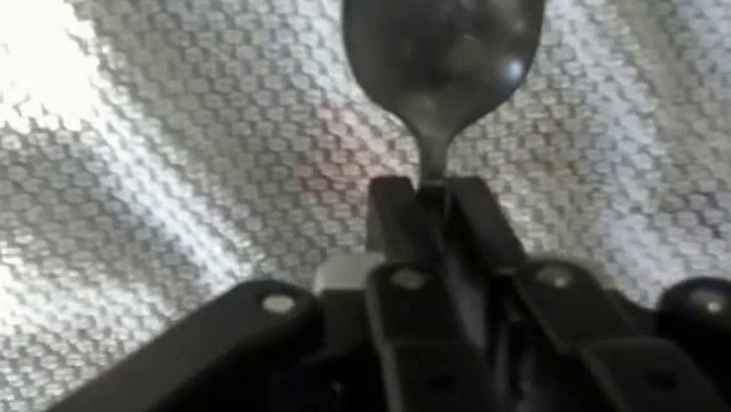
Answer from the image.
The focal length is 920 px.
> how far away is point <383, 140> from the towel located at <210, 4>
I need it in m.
They're about 0.050m apart.
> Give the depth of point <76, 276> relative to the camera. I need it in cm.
20.8cm or so.
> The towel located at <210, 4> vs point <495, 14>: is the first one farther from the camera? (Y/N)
Y.
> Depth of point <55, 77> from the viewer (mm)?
Roughly 190mm.
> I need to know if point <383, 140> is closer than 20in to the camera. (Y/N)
Y.
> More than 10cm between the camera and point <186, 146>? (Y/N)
Y.
